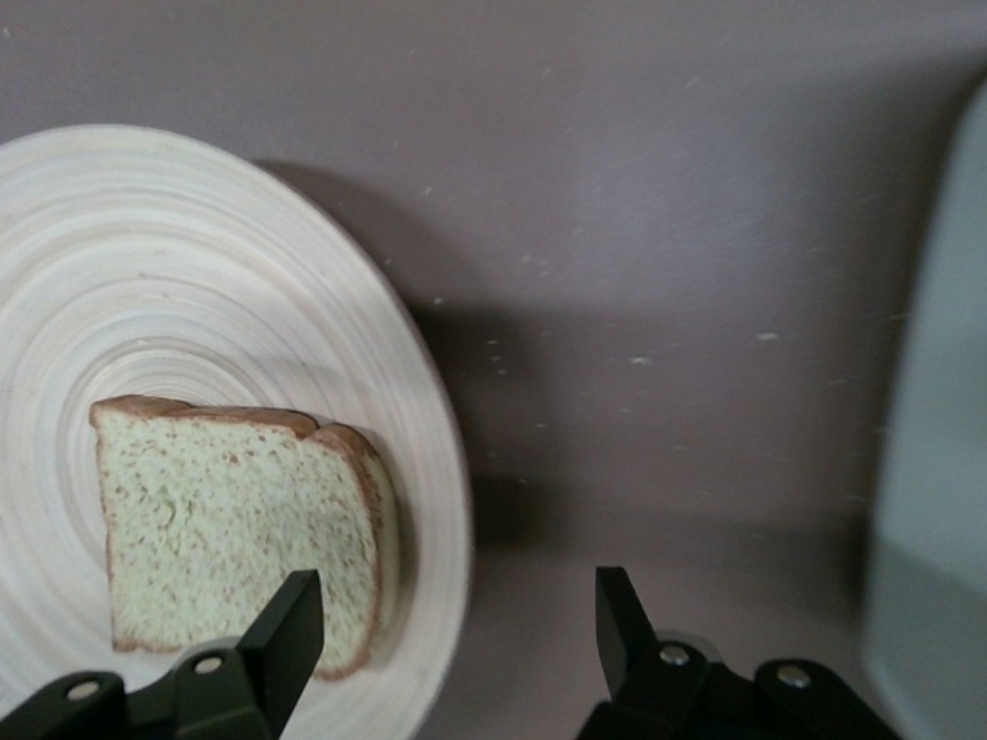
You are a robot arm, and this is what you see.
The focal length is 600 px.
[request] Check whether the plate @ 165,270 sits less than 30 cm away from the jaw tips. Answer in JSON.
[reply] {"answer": true}
